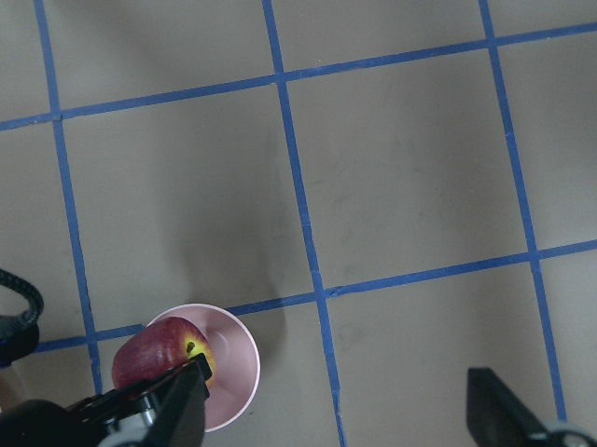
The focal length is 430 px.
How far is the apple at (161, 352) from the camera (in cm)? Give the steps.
Physical size ≈ 8.1 cm
Opposite edges: (117, 353), (212, 351)
Size in the image = √((212 − 117)² + (353 − 351)²) = 95 px
Distance from the camera = focal length × physical size / size in the image = 430 × 8.1 / 95 = 36.7 cm
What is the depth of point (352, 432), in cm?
45.4
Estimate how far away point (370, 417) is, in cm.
45.5
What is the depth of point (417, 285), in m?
0.461
